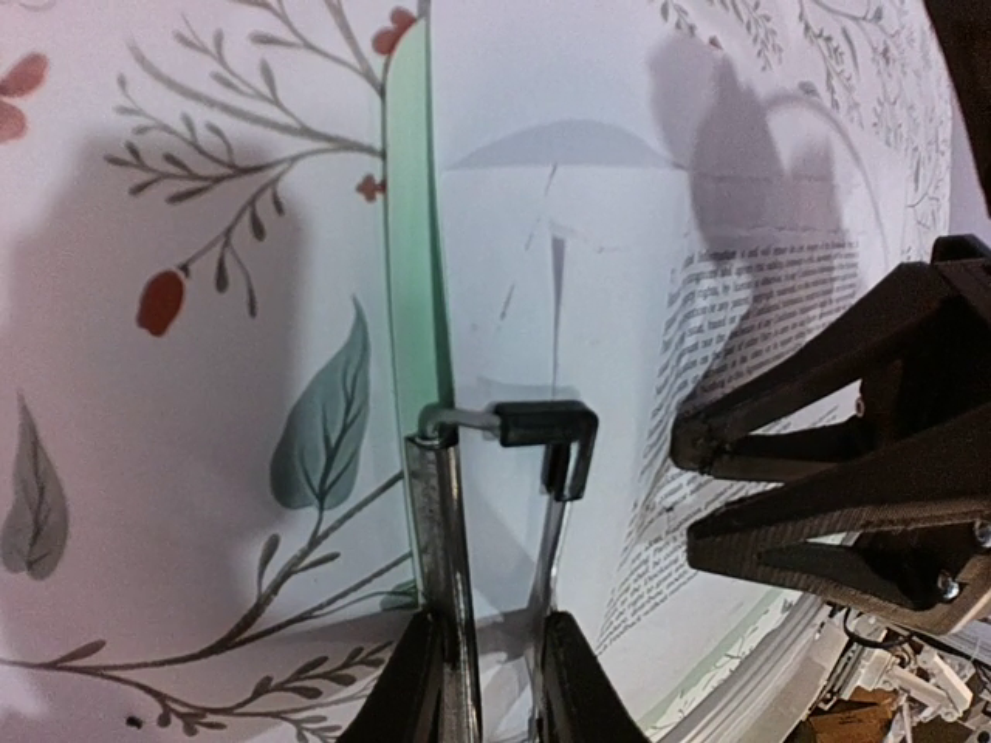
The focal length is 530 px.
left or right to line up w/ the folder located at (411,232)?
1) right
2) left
2

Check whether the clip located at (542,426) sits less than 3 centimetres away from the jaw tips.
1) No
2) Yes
1

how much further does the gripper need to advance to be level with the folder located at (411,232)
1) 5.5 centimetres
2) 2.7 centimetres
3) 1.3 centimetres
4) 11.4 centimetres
3

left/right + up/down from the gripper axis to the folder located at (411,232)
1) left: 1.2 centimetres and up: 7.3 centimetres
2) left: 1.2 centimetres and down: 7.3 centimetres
1

